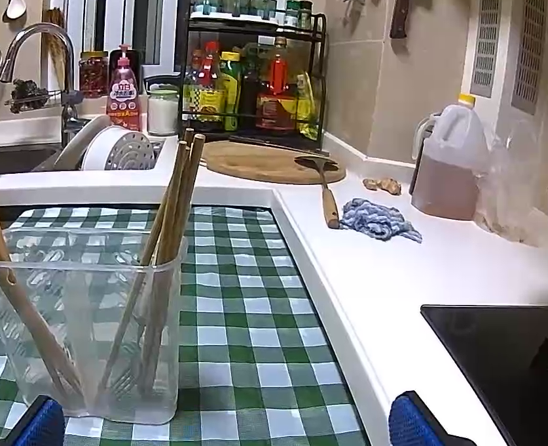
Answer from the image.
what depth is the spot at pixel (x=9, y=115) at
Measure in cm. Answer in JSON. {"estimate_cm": 108.6}
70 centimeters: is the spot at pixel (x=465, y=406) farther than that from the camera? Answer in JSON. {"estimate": false}
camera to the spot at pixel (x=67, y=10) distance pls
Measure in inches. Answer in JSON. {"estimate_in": 44.0}
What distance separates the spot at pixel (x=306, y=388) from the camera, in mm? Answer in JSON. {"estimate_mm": 356}
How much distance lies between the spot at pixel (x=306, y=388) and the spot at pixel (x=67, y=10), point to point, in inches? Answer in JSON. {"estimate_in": 54.5}
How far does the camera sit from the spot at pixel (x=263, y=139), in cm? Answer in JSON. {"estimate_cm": 109.5}
